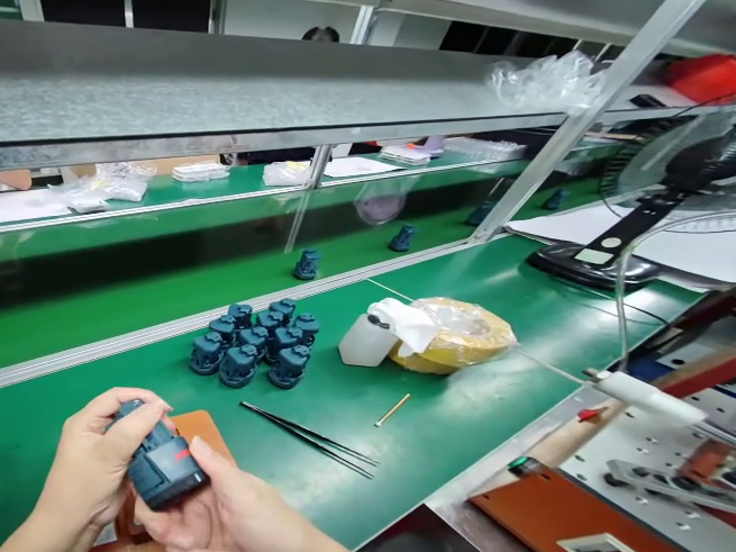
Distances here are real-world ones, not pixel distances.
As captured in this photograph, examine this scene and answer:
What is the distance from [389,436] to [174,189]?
1274mm

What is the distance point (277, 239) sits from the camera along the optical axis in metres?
2.181

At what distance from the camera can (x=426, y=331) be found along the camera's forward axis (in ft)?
1.722

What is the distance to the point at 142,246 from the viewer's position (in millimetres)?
1200

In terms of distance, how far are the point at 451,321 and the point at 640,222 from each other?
63.5 cm

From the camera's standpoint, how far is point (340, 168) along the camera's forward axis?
5.462 ft

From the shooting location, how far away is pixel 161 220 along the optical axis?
1.195 m

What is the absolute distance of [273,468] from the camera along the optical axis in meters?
0.374

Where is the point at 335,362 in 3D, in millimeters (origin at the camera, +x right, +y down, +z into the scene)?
(-42, 178, 594)

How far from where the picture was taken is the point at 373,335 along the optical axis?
56.5 centimetres

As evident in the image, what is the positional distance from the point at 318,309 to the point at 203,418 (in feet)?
1.184

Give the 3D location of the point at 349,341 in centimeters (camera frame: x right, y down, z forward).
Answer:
(-2.3, 13.0, 58.2)

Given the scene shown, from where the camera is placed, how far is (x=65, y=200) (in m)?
0.862

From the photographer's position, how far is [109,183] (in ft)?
3.269

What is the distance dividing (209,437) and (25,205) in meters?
1.138

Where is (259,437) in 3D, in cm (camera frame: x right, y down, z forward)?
(-11.1, 25.6, 40.2)
